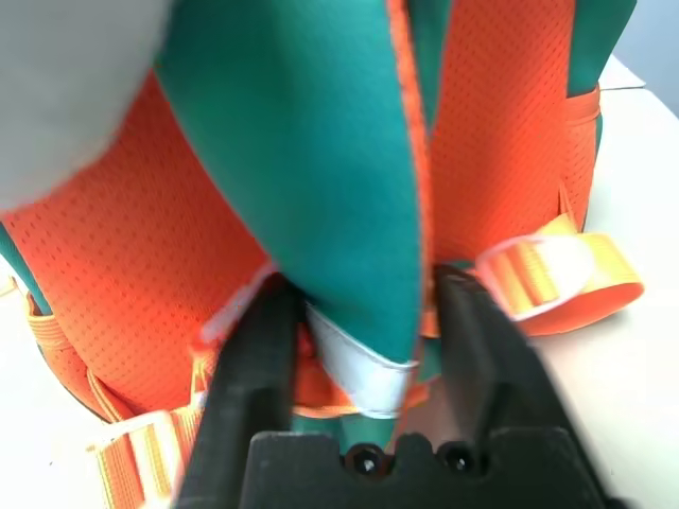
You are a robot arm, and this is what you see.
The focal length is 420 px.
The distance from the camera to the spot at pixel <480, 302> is 4 inches.
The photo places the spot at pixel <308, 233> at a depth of 4 inches.
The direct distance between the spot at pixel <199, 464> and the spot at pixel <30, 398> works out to 9 inches.
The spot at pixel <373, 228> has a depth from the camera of 3 inches.
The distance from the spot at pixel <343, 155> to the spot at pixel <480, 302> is 2 inches.
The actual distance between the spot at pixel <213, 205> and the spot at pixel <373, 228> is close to 2 inches.
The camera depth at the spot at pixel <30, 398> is 9 inches.
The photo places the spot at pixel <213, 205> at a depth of 4 inches.
